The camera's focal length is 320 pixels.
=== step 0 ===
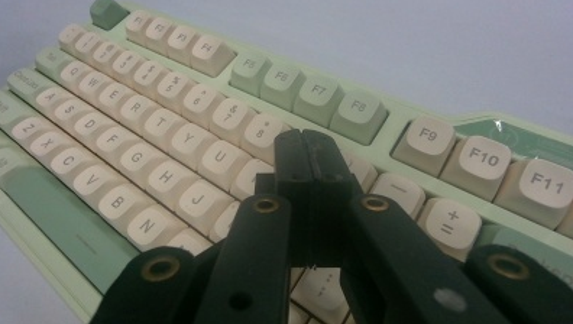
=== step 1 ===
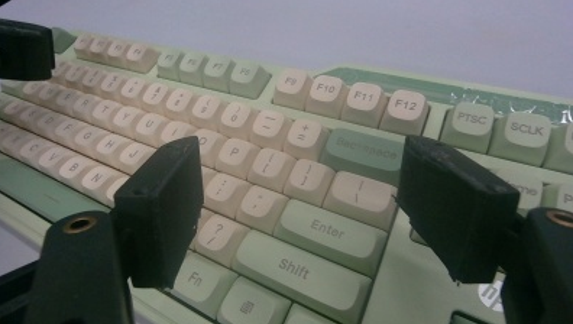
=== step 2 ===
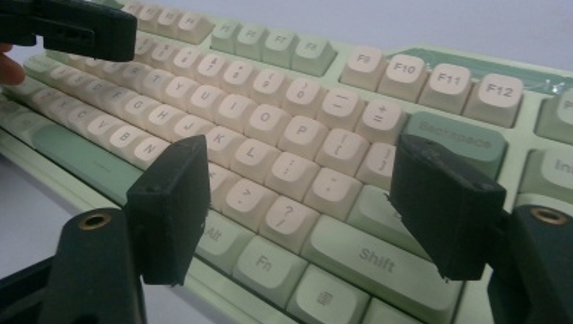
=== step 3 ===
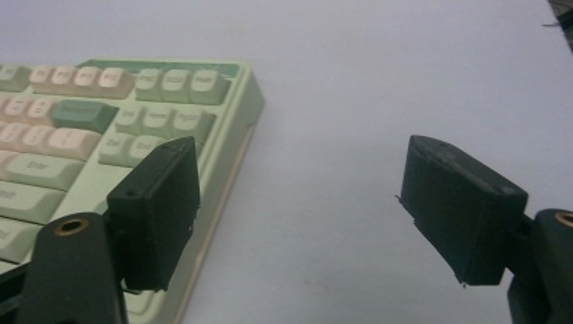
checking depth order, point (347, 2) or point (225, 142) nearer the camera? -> point (225, 142)
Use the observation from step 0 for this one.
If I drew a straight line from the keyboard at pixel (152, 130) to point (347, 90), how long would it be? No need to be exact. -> ~0.09m
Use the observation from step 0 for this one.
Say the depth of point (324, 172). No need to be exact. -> ~0.08m
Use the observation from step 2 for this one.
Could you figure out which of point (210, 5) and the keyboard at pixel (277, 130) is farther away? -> point (210, 5)
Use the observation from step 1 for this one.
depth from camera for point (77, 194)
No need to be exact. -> ~0.15m
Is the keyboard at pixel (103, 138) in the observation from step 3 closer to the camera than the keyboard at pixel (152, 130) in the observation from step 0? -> no
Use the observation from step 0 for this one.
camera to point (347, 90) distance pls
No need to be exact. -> ~0.13m
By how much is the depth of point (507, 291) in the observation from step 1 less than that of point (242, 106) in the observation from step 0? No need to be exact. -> 0.07m
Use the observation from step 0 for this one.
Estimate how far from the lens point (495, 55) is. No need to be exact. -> ~0.19m
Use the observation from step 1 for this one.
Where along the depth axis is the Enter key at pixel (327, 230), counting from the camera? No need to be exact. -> ~0.12m
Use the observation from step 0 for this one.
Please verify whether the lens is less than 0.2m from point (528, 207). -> yes
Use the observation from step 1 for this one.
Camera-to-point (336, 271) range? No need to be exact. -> ~0.11m
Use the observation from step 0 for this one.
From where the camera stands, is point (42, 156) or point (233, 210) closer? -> point (233, 210)
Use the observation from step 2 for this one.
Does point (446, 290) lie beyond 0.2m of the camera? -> no
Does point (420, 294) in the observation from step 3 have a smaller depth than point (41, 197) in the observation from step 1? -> yes
